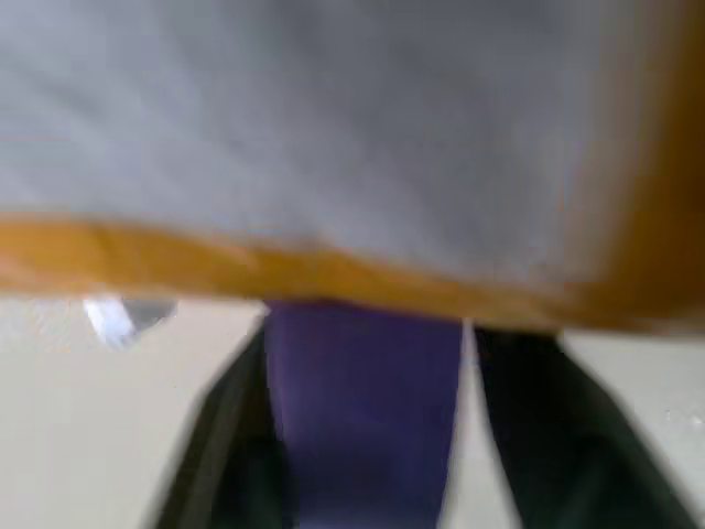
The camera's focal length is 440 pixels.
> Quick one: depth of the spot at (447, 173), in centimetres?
approx. 7.2cm
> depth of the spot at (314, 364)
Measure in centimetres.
approx. 6.7cm
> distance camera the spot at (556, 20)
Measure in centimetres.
approx. 6.9cm
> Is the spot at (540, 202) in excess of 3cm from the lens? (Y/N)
Y
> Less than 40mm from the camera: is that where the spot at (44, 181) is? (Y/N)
N
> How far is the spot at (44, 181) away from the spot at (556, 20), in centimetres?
approx. 8.8cm
